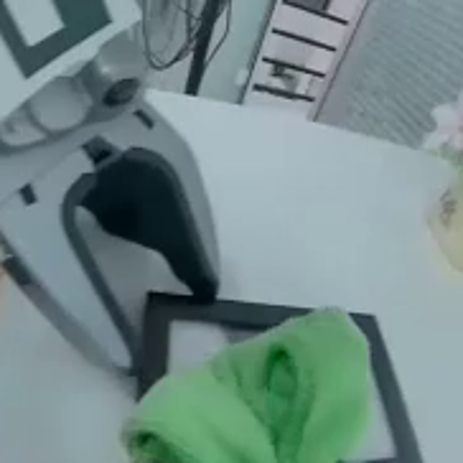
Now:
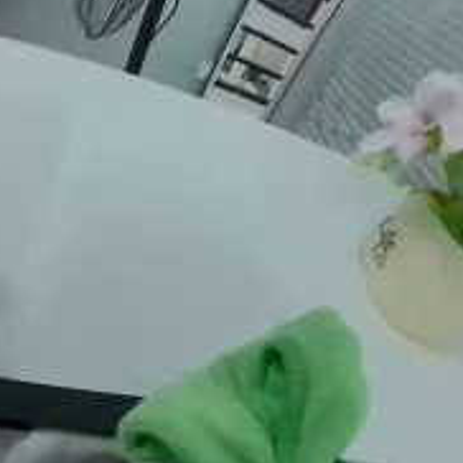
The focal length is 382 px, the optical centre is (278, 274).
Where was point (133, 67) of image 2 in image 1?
[192, 88]
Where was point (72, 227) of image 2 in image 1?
[246, 219]
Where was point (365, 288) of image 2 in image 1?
[434, 244]
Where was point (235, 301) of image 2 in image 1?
[357, 257]
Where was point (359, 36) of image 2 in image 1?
[391, 22]
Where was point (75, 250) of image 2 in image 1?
[254, 232]
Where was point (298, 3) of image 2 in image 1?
out of view
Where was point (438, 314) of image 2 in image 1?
out of view
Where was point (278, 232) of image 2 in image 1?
[370, 210]
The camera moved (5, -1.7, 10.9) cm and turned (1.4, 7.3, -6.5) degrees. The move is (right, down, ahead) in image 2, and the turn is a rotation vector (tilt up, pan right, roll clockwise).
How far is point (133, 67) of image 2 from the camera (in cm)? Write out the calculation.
Match in image 1: (192, 88)
Lens distortion: too large to triangulate
Depth by eye ≈ 81.1 cm
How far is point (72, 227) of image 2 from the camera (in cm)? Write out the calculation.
Match in image 1: (246, 219)
Lens distortion: too large to triangulate
Depth by eye ≈ 18.7 cm
